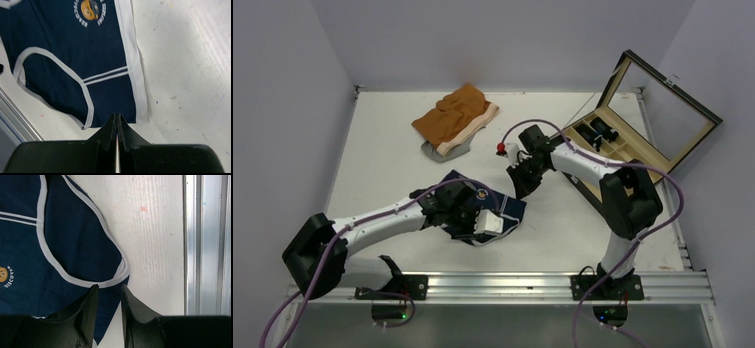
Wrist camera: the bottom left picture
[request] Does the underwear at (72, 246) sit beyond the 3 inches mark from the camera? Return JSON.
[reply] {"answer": true}
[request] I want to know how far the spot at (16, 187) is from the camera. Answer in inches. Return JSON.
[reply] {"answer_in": 6.5}
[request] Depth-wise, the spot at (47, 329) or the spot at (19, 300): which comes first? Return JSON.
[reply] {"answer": "spot at (47, 329)"}
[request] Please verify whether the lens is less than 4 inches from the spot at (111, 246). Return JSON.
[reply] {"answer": false}
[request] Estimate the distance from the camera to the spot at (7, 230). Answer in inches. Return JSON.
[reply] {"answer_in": 7.0}
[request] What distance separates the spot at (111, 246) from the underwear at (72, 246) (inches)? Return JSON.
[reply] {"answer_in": 2.0}
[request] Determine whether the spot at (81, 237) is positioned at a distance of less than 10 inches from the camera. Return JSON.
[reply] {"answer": true}
